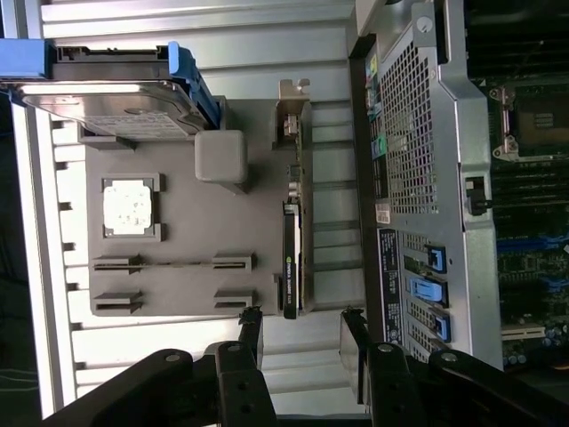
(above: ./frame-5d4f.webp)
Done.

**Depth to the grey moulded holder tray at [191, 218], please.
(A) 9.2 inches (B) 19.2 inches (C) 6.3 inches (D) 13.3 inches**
D

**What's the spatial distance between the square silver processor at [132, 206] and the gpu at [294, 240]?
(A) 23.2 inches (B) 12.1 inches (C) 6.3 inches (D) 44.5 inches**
C

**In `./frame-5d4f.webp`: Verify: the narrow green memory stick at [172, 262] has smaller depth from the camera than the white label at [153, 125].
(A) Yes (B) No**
B

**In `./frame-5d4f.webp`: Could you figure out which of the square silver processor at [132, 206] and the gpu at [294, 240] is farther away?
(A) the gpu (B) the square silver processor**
B

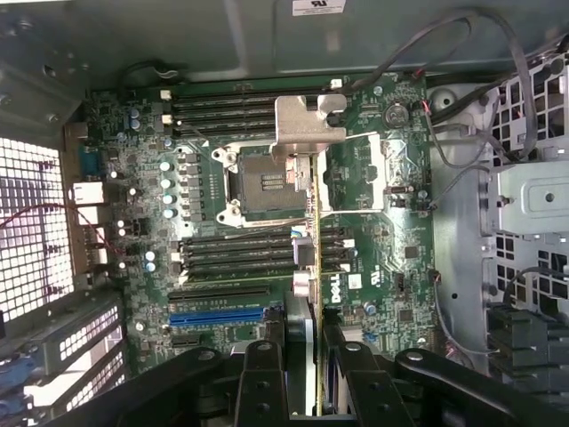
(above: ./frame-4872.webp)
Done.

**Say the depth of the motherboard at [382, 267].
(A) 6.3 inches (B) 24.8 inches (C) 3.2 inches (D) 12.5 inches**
D

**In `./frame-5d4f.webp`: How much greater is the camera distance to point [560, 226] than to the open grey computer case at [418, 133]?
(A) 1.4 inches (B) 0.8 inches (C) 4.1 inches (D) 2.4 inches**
C

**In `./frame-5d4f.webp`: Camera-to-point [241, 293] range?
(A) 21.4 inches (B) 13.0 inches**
B

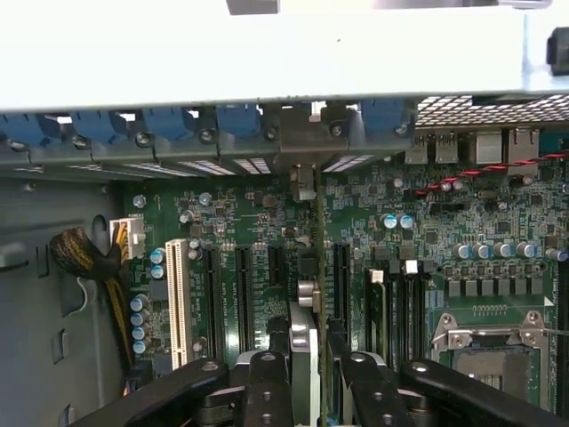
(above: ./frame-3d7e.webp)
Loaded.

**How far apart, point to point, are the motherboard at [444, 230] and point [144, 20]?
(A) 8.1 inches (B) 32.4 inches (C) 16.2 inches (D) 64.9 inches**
A

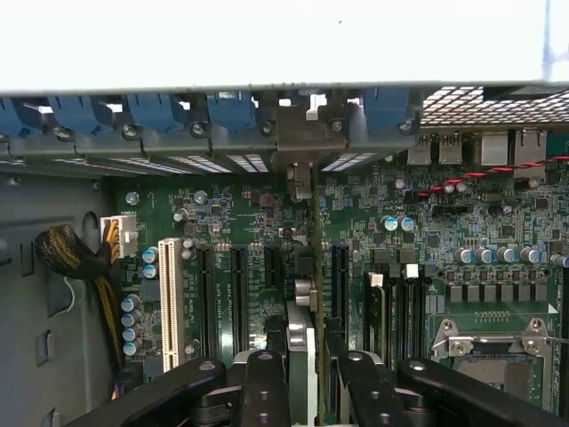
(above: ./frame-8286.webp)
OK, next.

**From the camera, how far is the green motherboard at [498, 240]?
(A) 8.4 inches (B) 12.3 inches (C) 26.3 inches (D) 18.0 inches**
A

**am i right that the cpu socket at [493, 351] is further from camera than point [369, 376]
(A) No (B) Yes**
B

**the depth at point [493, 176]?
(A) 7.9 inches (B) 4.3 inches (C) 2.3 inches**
A

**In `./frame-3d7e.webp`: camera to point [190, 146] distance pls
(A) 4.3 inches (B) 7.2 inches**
A

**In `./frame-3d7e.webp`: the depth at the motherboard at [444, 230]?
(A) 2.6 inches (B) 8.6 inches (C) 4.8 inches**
B

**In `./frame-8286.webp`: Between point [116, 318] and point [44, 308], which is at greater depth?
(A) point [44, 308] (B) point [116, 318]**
B

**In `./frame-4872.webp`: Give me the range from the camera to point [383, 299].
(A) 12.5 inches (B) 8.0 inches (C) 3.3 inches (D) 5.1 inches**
A

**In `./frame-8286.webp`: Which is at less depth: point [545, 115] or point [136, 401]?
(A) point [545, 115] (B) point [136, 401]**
B

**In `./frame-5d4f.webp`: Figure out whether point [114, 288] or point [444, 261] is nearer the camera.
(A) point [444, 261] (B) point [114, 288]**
A

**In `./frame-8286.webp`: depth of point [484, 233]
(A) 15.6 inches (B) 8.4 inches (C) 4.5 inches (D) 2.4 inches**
B

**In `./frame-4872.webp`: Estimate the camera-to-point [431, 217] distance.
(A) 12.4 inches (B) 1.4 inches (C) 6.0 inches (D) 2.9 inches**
A

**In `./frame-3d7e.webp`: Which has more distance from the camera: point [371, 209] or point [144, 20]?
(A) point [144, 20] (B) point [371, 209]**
B

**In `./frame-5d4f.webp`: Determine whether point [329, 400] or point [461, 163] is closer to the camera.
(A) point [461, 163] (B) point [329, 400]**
A

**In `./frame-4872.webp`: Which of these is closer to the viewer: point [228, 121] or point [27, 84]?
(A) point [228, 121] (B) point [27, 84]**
B

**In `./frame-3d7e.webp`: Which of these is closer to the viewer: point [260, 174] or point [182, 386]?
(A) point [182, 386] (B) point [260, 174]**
A

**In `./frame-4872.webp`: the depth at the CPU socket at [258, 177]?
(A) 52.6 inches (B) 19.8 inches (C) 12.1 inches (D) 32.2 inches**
C

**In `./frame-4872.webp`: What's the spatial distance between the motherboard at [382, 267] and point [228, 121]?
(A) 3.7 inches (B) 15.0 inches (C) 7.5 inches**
C

